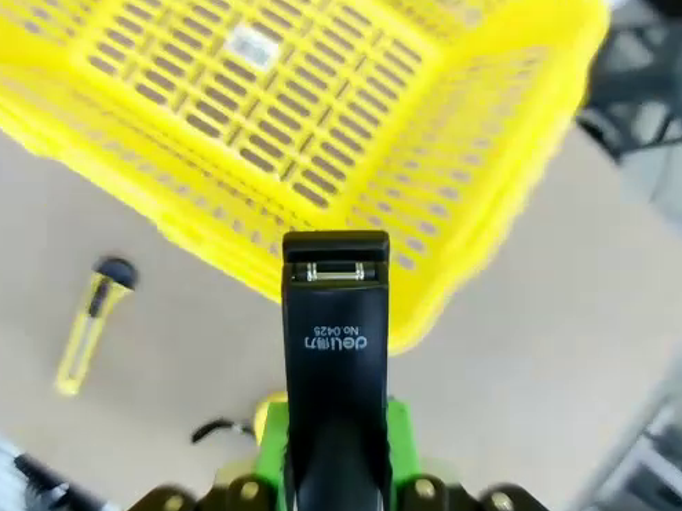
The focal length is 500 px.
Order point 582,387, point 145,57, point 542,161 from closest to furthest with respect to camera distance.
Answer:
point 542,161 < point 145,57 < point 582,387

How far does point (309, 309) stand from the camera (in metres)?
0.118

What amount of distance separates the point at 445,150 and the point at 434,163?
0.011 meters

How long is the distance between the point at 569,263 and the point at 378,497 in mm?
418

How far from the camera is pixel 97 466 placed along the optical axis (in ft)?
1.452

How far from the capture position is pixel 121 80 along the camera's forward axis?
1.242ft

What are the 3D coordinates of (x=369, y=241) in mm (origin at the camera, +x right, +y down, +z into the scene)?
(7, -3, 126)

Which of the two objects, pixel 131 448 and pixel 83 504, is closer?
pixel 131 448

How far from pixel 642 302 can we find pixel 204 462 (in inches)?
20.09

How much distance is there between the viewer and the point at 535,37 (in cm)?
28.5

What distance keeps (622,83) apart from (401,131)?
1122 millimetres

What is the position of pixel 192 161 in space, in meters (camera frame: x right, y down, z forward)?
(-0.106, -0.068, 0.345)

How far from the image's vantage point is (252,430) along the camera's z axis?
0.457 meters

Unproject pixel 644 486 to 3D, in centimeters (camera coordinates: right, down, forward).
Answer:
(127.0, 94.2, 165.7)

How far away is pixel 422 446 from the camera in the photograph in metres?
0.490

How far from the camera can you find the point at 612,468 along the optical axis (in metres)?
1.717

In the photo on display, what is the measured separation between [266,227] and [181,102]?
16.6cm

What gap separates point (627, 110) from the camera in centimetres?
144.3

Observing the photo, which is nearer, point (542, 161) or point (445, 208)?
point (542, 161)

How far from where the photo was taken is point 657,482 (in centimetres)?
160.6

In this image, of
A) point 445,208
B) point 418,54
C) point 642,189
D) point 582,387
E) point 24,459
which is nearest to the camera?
point 445,208

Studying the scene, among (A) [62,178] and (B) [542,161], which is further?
(A) [62,178]

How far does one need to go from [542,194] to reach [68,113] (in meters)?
0.409
